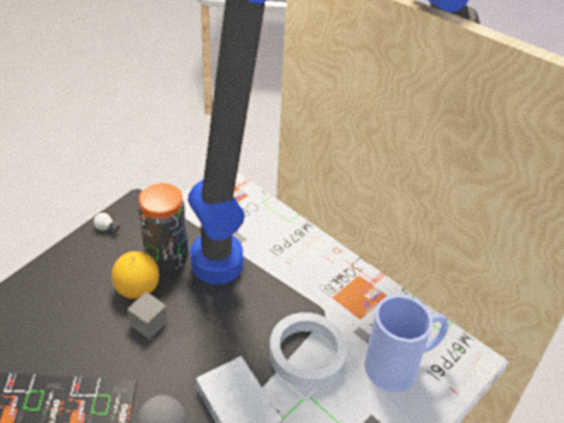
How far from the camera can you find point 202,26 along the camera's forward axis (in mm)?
2037

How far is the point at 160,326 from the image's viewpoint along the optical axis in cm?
90.6

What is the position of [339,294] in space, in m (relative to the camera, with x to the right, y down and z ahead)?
(0.081, 0.119, 0.974)

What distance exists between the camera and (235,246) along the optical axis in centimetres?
97.7

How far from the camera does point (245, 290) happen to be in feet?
3.167

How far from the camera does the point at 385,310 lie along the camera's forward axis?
851mm

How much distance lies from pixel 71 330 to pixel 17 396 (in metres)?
0.115

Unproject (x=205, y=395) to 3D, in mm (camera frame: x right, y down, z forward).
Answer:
(-96, 224, 820)

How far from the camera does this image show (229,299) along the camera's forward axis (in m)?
0.953

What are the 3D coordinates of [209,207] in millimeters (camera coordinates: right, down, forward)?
(-98, -6, 876)

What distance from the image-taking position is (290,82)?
115.8 centimetres

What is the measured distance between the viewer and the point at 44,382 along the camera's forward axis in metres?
0.830

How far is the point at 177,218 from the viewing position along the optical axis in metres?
0.912
